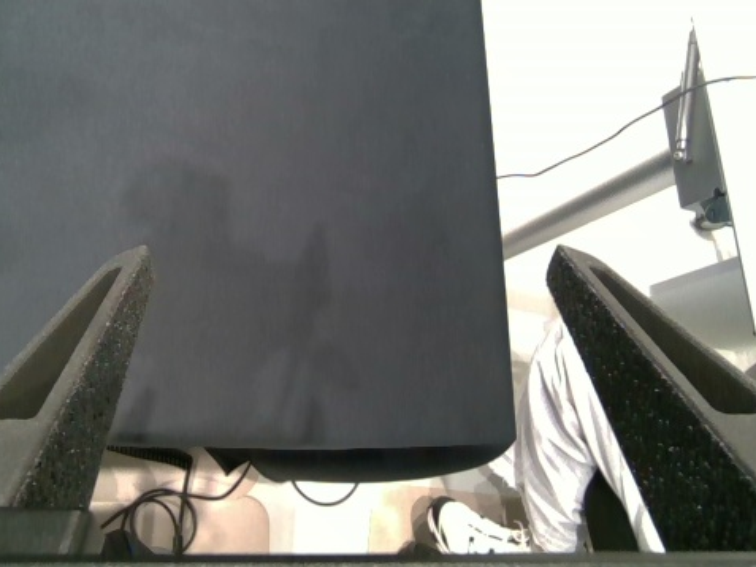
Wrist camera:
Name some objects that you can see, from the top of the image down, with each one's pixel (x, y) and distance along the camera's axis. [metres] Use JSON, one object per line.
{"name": "grey metal pole", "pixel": [655, 175], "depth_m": 0.690}
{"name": "black cable", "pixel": [127, 515], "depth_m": 0.925}
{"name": "white sneaker", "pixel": [455, 528], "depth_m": 1.002}

